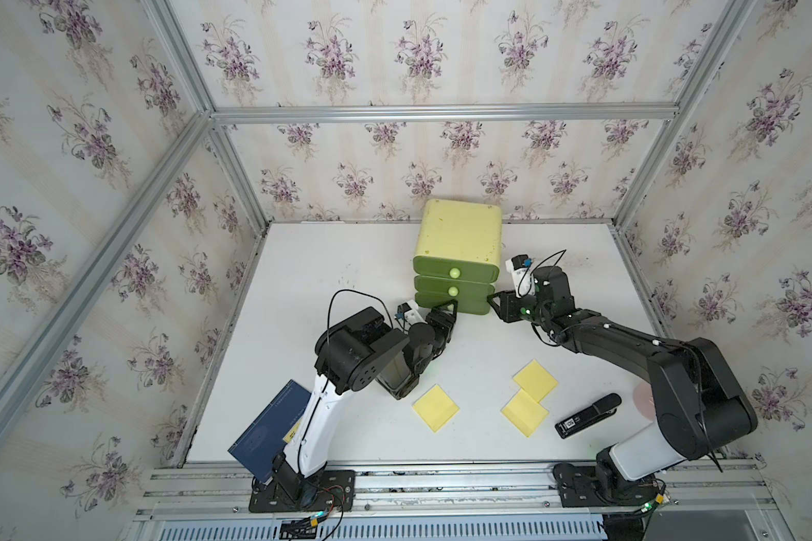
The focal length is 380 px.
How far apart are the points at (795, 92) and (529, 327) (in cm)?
67.5
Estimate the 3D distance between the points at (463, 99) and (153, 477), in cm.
110.3
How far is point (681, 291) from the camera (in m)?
1.026
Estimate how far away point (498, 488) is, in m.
0.763
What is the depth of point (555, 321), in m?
0.703
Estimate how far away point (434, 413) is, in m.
0.846
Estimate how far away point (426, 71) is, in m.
0.917
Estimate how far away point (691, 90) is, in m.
0.916
